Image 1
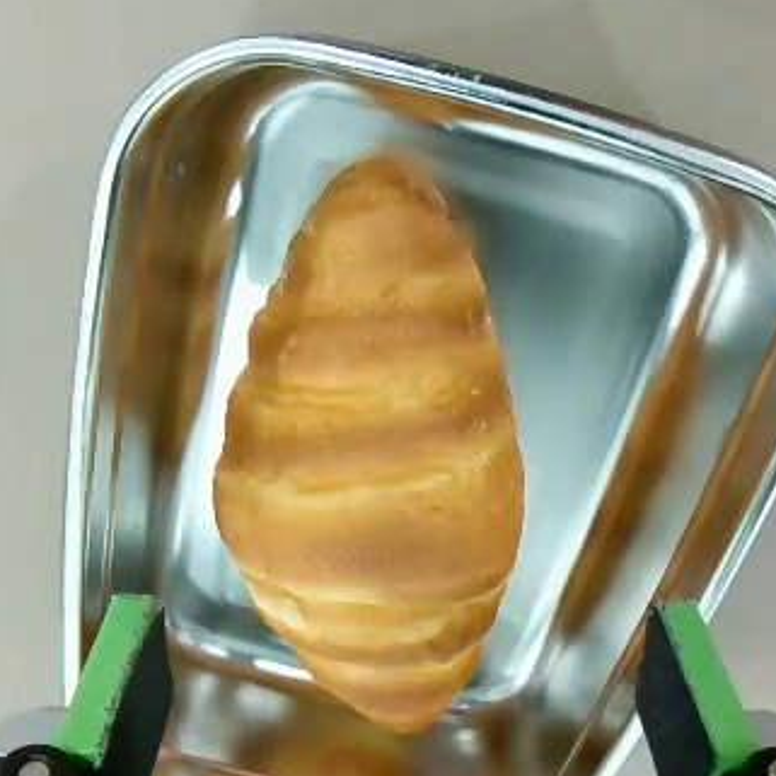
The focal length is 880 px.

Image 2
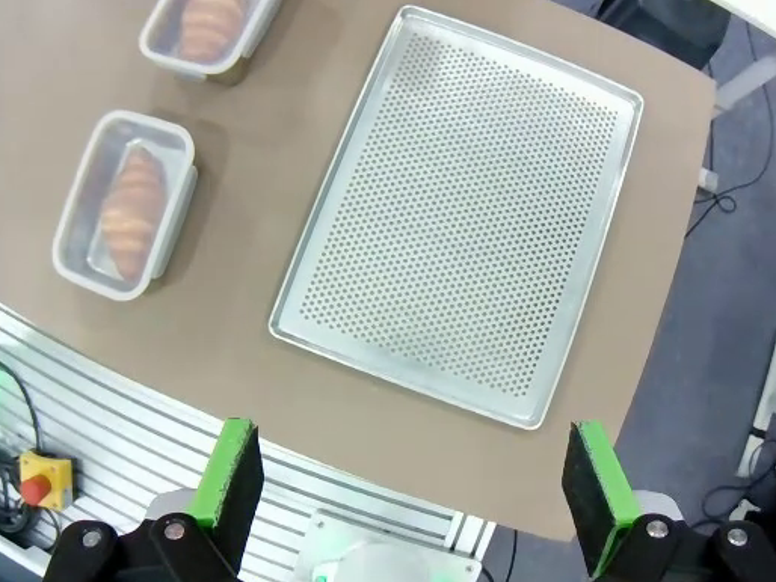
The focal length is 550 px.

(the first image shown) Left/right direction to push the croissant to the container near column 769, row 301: right.
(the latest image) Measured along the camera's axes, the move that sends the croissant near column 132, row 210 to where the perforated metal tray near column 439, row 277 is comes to 335 mm to the right, 72 mm down and 36 mm forward.
